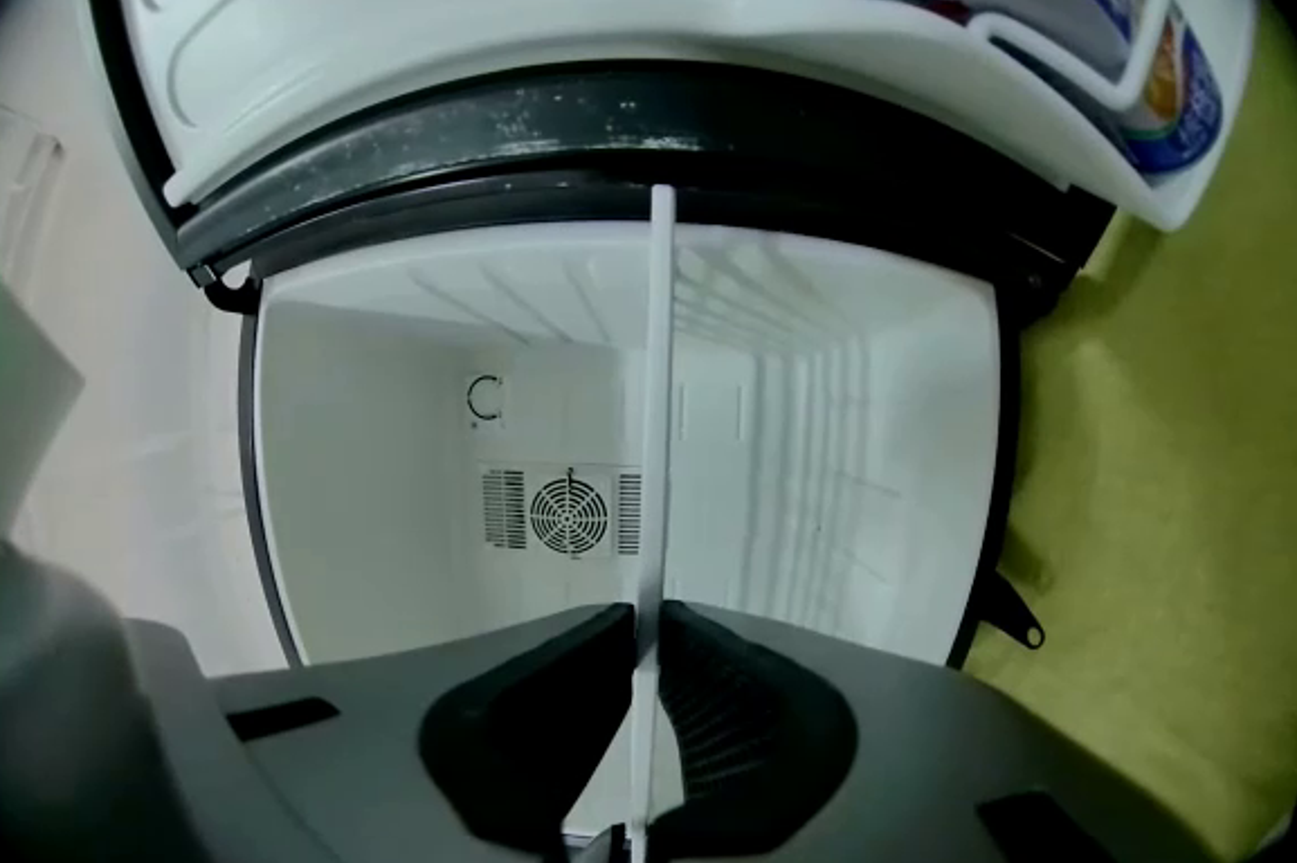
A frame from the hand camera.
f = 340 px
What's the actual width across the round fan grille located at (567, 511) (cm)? The round fan grille located at (567, 511): about 8.3 cm.
